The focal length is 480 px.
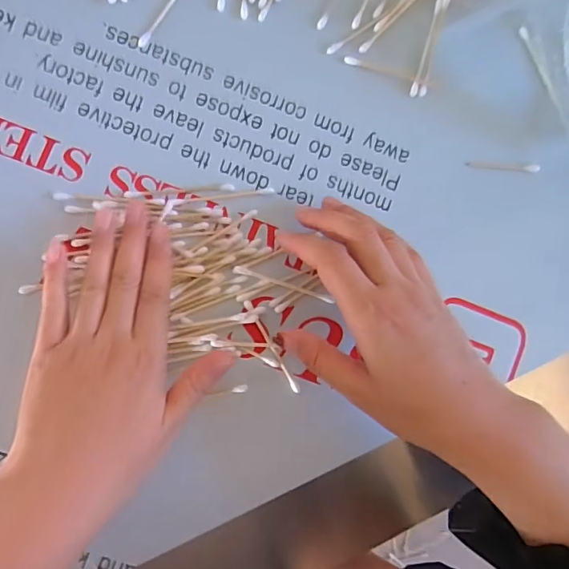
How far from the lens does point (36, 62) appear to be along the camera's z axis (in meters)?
0.32

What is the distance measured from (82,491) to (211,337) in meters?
0.12

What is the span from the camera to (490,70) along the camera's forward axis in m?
0.35

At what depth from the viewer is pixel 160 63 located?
0.33m

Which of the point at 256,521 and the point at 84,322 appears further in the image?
the point at 256,521

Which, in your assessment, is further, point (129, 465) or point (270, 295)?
point (270, 295)

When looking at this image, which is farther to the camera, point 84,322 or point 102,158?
point 102,158

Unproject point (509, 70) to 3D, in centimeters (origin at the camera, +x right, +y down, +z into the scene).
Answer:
(16.3, -15.6, 34.8)

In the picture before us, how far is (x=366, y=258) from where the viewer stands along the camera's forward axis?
276 mm

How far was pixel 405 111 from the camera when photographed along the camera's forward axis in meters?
0.34

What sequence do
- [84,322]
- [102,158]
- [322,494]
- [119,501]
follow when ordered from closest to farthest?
1. [119,501]
2. [84,322]
3. [102,158]
4. [322,494]

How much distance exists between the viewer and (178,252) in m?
0.32

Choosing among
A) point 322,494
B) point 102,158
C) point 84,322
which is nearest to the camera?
point 84,322

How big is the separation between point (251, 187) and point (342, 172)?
65mm

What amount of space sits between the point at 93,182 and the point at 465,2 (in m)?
0.29

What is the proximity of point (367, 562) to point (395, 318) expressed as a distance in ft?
0.63

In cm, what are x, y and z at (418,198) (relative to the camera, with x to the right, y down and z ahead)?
(9.6, -6.2, 34.3)

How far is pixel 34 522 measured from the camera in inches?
8.94

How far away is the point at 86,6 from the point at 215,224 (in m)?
0.17

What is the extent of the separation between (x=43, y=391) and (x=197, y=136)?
0.19m

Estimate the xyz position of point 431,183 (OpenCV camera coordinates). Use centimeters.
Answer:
(10.5, -7.3, 34.3)

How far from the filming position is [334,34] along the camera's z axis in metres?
0.34

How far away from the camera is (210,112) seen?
1.081ft
